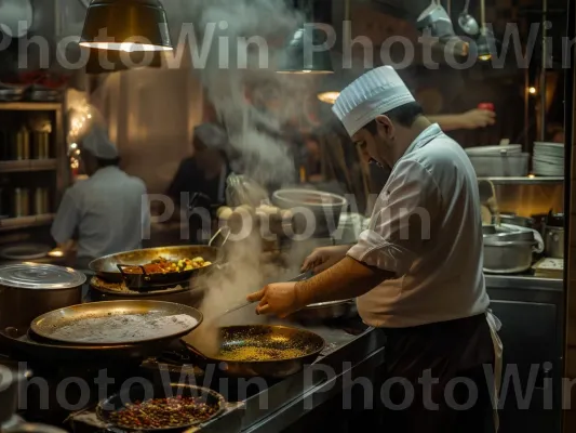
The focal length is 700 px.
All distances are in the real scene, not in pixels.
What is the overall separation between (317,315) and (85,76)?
4.62m

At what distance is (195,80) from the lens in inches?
293

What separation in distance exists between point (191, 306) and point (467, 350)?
3.97 feet

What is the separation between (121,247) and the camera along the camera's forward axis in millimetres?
5772

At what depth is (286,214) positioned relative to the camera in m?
4.38

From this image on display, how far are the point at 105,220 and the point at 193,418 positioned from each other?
3768 millimetres

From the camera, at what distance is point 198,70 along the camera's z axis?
7270 mm

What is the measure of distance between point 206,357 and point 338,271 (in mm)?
630

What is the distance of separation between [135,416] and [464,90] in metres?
5.14

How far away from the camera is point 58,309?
271cm

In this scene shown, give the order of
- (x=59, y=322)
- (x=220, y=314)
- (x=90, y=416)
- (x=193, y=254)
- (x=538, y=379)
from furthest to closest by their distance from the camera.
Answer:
(x=538, y=379) → (x=193, y=254) → (x=220, y=314) → (x=59, y=322) → (x=90, y=416)

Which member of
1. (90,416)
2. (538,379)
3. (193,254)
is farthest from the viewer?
(538,379)

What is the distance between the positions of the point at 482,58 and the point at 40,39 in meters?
3.98

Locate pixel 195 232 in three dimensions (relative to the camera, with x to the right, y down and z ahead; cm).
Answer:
(-97, 16, 731)

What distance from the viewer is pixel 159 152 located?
294 inches

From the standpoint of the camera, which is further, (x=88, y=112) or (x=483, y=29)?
(x=88, y=112)

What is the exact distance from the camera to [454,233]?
2.93 meters

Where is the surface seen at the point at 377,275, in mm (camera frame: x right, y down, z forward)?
(357, 234, 2781)

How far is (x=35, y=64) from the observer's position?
21.6ft

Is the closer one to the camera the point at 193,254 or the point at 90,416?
the point at 90,416

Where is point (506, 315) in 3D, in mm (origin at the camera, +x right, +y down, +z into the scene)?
(1422, 644, 4560)

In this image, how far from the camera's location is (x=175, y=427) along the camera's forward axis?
2042 mm

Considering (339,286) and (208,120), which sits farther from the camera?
(208,120)
